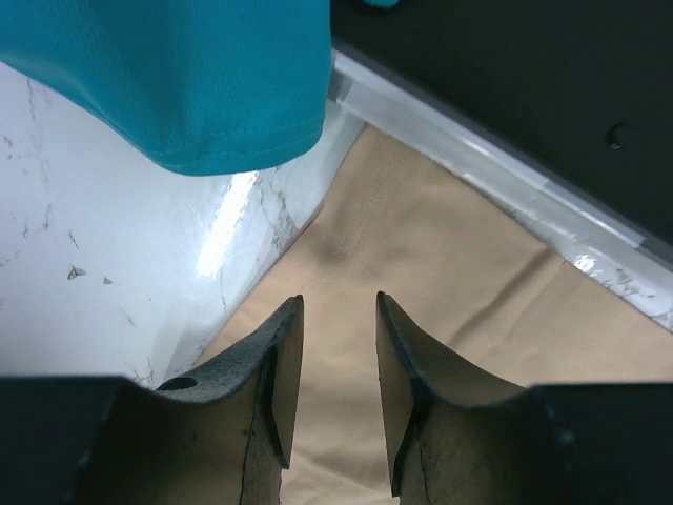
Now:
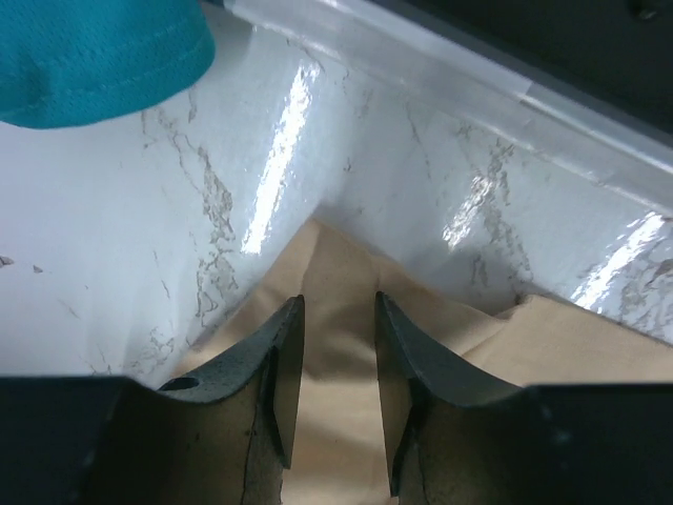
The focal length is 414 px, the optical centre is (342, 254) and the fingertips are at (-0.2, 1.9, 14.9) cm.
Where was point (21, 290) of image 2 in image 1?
[85, 299]
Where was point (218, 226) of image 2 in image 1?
[281, 254]
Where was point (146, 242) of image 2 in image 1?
[215, 263]
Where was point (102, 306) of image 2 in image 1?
[160, 316]
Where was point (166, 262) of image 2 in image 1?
[229, 281]
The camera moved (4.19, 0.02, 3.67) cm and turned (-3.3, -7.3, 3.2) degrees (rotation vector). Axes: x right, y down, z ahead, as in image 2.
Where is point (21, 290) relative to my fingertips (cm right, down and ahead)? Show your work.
Same point in image 1: (85, 299)
Lens distortion: small
Corrected for the turn = (85, 299) rotated by (3.3, 7.3, -3.2) degrees = (156, 285)
Disparity in x = 156 - 21 = 135 px
Pixels from centre = 156 - 342 = -186 px
Depth = (focal length * move right - pixels from centre * move ahead) / disparity = (414 * 4.19 - (-186) * 3.67) / 135 = (1734.66 - (-682.62)) / 135 = 2417.28 / 135 = 17.9 cm
Right of the camera: about -14.1 cm
Down from the camera: about 1.6 cm
From the fingertips = (right, down, depth) - fingertips = (-14.1, 1.6, 17.9) - (-0.2, 1.9, 14.9) = (-13.9, -0.3, 3.0) cm
Between the fingers? no
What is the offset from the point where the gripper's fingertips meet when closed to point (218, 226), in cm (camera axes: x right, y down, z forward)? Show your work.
Same point in image 1: (281, 254)
Lens distortion: small
Corrected for the turn = (281, 254) rotated by (3.3, 7.3, -3.2) degrees = (334, 232)
Disparity in x = 334 - 218 = 116 px
Pixels from centre = 334 - 342 = -8 px
Depth = (focal length * move right - pixels from centre * move ahead) / disparity = (414 * 4.19 - (-8) * 3.67) / 116 = (1734.66 - (-29.36)) / 116 = 1764.02 / 116 = 15.2 cm
Right of the camera = (x - centre x) * depth / focal length = (218 - 342) * 15.2 / 414 = -4.6 cm
Down from the camera = (y - centre y) * depth / focal length = (226 - 254) * 15.2 / 414 = -1.0 cm
From the fingertips = (right, down, depth) - fingertips = (-4.6, -1.0, 15.2) - (-0.2, 1.9, 14.9) = (-4.4, -2.9, 0.3) cm
Between the fingers? no
